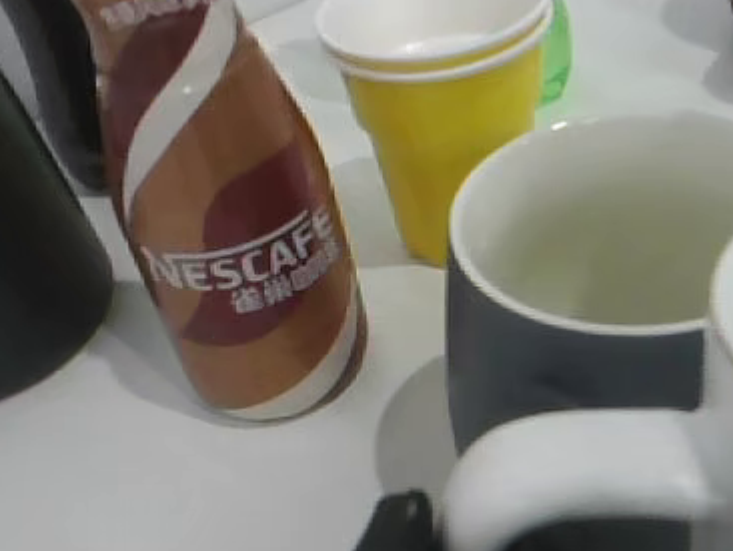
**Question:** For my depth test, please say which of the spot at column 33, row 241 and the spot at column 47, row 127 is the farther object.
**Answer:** The spot at column 47, row 127

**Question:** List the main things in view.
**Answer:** Nescafe bottle, stacked paper cups, dark grey mug, white handle, dark object at left, green item at back

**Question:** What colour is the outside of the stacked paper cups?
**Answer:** They're yellow on the outside.

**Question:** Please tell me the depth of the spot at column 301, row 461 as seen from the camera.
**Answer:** 27.0 cm

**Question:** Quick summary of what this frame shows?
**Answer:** A close-up of a white table with a Nescafe bottle, stacked paper cups, a mug and a few partly visible items around them.

